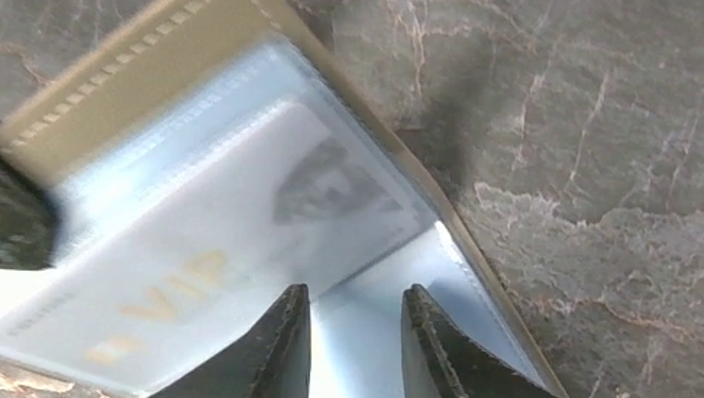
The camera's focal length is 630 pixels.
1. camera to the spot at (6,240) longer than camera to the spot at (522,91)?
Nope.
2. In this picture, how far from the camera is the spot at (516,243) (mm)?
152
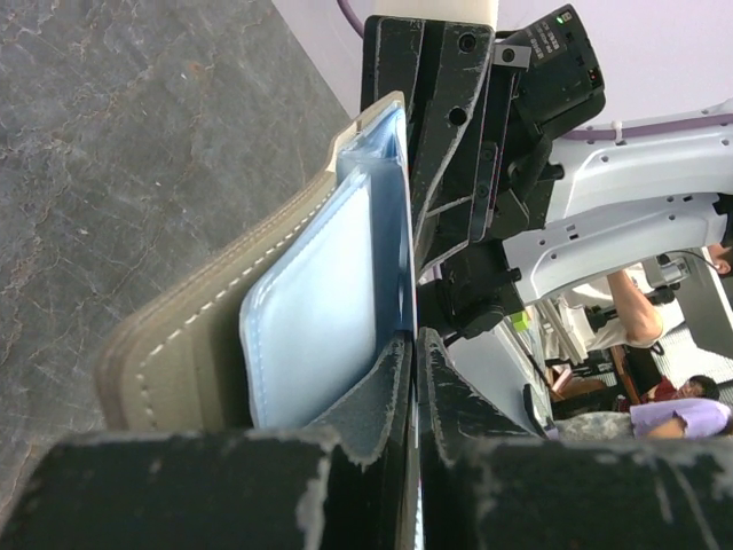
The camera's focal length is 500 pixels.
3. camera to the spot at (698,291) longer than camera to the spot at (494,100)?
Yep.
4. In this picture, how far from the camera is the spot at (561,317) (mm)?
1395
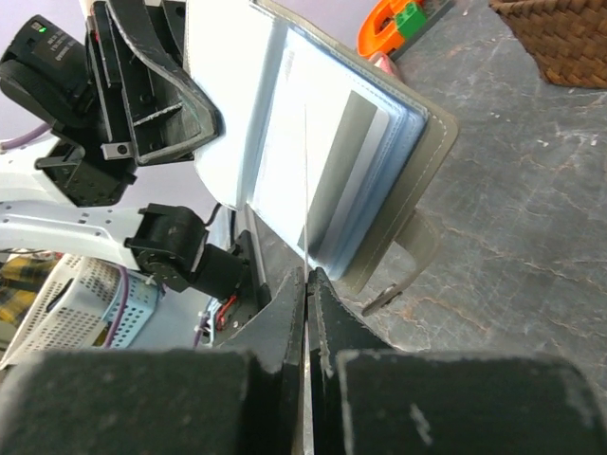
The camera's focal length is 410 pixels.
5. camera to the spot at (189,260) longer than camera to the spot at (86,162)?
Yep.
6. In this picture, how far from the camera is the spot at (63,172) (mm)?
372
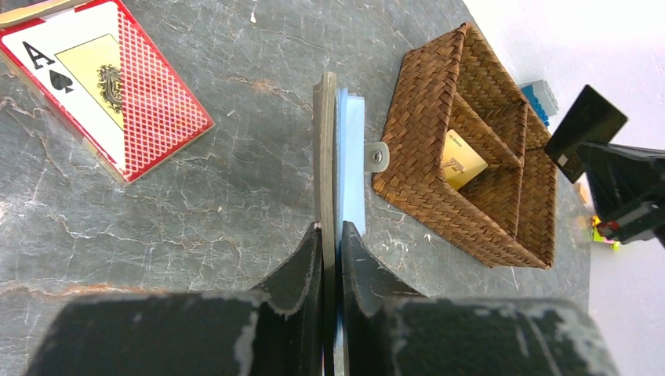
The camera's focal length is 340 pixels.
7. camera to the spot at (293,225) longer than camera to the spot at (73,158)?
Yep.
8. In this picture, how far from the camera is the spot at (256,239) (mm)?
254
